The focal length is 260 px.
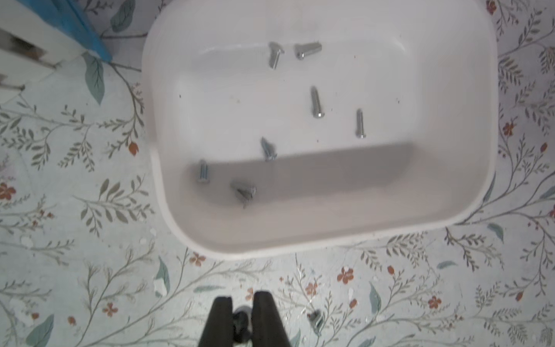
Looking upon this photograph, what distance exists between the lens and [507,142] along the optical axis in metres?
0.282

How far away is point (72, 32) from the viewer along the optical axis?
0.143m

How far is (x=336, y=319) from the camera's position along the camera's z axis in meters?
0.264

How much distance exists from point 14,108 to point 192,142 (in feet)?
0.459

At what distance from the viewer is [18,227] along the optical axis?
0.624 feet

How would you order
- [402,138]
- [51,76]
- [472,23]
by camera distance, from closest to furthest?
[51,76], [472,23], [402,138]

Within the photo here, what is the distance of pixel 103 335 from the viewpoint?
0.217m

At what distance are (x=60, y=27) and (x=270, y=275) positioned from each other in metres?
0.231

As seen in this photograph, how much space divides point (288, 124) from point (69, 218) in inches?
7.75

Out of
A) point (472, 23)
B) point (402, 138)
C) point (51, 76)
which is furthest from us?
point (402, 138)

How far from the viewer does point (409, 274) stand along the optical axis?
0.905 ft

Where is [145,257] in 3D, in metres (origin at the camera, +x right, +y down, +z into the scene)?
(-0.115, 0.068, 0.217)

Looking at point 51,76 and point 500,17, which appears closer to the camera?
point 51,76

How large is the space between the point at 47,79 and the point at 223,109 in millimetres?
139

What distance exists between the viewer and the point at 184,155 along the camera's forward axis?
20.8cm

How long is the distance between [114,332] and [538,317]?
0.427 meters

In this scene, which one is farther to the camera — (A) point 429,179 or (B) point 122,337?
(A) point 429,179

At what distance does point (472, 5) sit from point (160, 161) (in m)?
0.237

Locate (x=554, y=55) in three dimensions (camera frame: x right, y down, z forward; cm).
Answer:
(26.6, -10.8, 28.1)

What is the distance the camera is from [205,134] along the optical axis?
0.210m

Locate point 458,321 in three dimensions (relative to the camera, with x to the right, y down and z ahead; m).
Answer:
(0.182, 0.140, 0.295)

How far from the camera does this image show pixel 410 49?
0.241m
